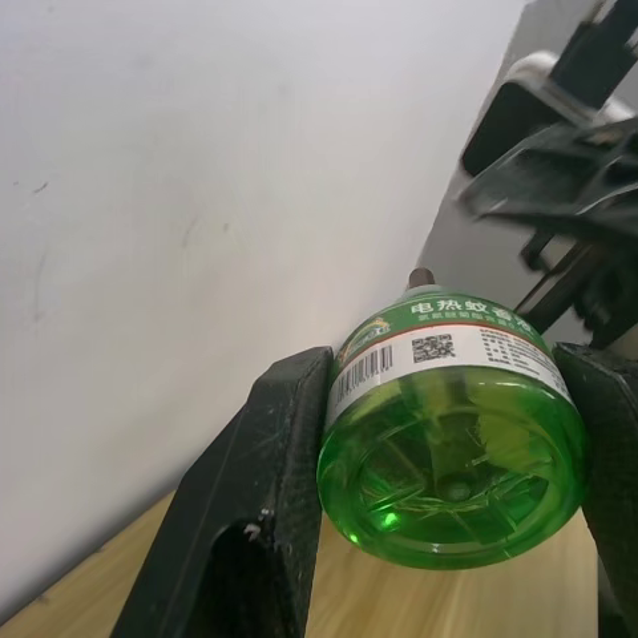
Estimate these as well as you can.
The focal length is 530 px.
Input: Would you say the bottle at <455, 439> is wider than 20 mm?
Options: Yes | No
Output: Yes
